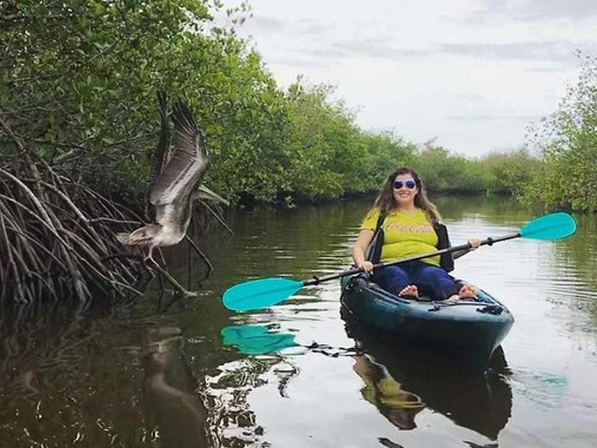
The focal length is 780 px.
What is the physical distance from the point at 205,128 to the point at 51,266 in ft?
13.7

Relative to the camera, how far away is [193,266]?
435 inches

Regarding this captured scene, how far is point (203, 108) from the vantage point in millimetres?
9498

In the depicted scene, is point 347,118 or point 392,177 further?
point 347,118

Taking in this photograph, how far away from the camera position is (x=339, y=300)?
26.5ft

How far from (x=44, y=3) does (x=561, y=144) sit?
2931 cm

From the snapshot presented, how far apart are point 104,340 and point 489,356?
9.46ft

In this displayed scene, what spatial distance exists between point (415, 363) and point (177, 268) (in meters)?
5.81

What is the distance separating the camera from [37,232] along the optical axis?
26.2 feet

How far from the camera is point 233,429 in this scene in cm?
398

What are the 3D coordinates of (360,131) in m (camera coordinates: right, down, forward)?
(3.53, -5.28, 43.94)

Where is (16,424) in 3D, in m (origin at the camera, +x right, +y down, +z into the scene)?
(-1.43, 1.02, 3.97)

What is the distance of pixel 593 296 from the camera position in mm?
8396

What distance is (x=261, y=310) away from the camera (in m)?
7.40

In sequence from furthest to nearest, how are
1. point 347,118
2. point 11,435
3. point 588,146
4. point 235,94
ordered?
point 347,118
point 588,146
point 235,94
point 11,435

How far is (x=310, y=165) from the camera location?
27.0m

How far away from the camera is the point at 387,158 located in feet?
151

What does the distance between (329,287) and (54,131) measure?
351 centimetres

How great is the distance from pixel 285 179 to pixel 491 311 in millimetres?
19568

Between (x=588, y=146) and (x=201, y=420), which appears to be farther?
(x=588, y=146)

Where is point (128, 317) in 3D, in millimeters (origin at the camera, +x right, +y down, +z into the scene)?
(-1501, 828, 6885)

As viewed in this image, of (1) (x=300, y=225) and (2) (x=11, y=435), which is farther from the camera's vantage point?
(1) (x=300, y=225)

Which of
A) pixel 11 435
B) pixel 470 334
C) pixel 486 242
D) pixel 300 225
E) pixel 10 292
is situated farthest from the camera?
pixel 300 225
